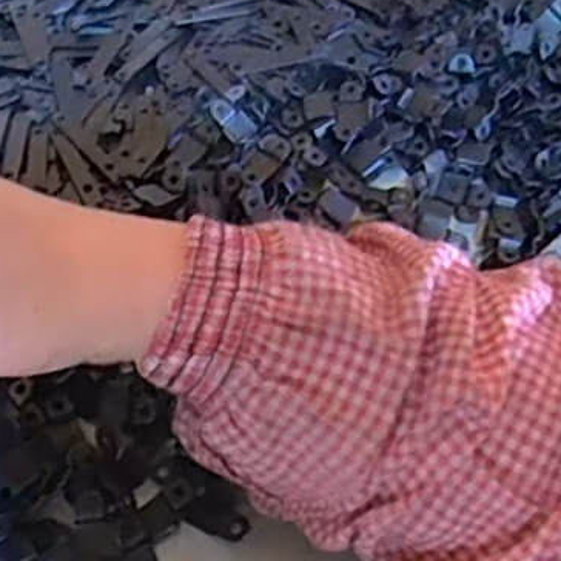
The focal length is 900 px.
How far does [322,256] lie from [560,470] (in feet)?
0.316

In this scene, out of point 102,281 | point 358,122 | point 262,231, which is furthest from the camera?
point 358,122

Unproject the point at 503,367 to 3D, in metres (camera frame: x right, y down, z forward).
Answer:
(0.064, 0.025, 0.264)

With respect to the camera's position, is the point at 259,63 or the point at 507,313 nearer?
the point at 507,313

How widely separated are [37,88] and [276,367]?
0.744 ft

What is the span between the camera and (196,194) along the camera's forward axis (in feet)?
1.308

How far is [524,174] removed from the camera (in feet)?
1.380

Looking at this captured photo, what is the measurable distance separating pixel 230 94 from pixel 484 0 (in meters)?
0.158

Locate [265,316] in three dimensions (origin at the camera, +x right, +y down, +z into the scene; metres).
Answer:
(-0.004, 0.010, 0.260)

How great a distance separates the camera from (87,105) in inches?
16.50

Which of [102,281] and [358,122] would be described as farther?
[358,122]

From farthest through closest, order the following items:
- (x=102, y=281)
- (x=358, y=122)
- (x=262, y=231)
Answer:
1. (x=358, y=122)
2. (x=262, y=231)
3. (x=102, y=281)

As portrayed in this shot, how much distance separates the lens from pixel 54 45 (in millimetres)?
440

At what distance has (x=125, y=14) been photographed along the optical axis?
0.461 meters

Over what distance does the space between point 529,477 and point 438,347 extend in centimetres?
4.9

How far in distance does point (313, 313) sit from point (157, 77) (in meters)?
0.218

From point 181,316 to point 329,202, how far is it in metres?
0.168

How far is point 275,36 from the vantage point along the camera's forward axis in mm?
460

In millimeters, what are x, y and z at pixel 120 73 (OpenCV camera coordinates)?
(-77, -100, 433)

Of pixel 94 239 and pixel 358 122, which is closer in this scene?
pixel 94 239

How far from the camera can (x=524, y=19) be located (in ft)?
1.571

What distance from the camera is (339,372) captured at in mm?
261

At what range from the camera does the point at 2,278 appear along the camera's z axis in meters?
0.247
